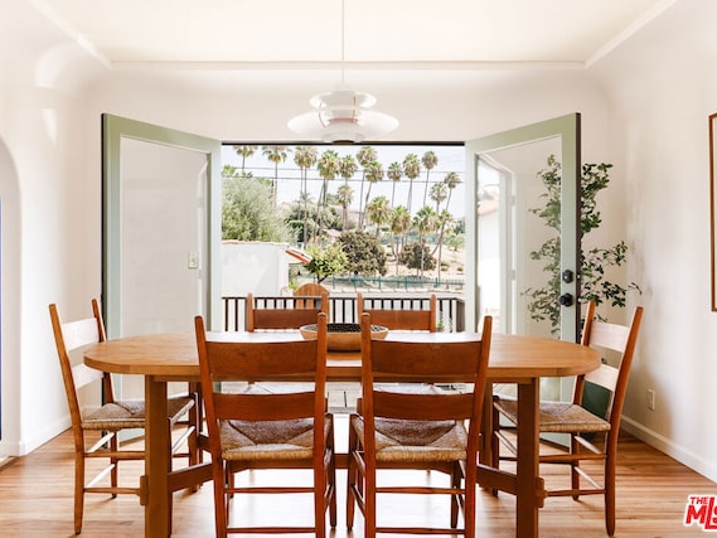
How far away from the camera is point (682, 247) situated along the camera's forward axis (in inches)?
126

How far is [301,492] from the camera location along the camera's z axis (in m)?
2.04

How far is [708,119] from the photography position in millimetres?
2933

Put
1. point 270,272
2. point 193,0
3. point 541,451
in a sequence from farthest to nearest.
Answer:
point 270,272 > point 541,451 > point 193,0

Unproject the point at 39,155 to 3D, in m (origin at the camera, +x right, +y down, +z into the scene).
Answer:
(-1.99, -0.71, 3.34)

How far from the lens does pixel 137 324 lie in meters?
3.69

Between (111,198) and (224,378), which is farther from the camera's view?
(111,198)

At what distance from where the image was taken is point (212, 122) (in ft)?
13.3

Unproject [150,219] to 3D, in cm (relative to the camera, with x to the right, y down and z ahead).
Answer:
(-143, -34, 371)

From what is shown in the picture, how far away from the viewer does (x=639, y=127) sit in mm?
3624

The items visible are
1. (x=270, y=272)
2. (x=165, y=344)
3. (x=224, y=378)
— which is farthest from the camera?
(x=270, y=272)

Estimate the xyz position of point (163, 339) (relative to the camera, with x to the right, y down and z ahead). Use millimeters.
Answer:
(-894, 323, 2465)

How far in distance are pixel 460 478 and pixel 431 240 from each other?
40.9ft

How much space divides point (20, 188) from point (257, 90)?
173 centimetres

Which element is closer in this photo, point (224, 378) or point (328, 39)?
point (224, 378)

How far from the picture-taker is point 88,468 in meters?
2.99

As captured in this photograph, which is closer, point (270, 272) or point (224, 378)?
point (224, 378)

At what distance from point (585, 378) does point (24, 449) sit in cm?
315

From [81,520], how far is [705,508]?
2.78 meters

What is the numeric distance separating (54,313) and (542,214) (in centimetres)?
287

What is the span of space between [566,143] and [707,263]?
1.02 m

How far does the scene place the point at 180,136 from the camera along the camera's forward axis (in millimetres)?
3676

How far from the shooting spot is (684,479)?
292 cm
